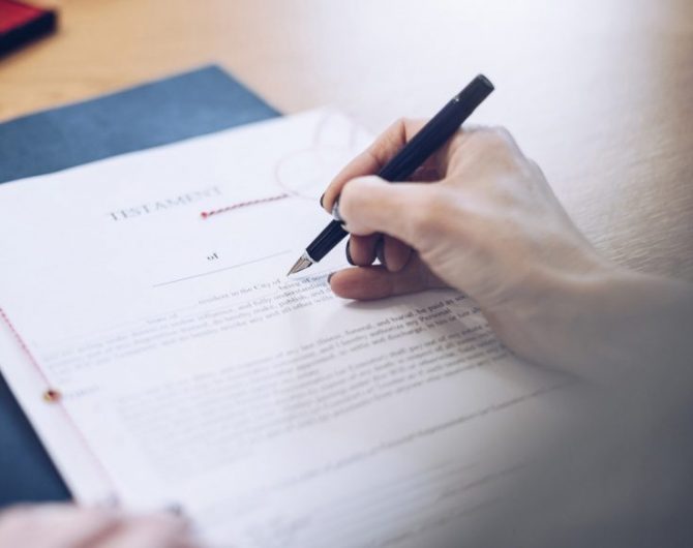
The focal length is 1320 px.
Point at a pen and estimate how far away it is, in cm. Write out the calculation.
Pixel: (408, 159)
Edges: (288, 275), (488, 81)
Apparent size = √((488 - 288)² + (275 - 81)²) = 279 px
Real size ≈ 12.2 cm
Depth = focal length × real size / apparent size = 1320 × 12.2 / 279 = 57.7 cm
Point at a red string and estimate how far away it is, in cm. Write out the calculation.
Pixel: (241, 205)
Edges: (200, 215), (288, 194)
Apparent size = √((288 - 200)² + (215 - 194)²) = 90 px
Real size ≈ 4.3 cm
Depth = focal length × real size / apparent size = 1320 × 4.3 / 90 = 63.1 cm
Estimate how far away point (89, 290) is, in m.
0.569
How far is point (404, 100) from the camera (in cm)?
74.3
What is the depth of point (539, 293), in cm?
52.2
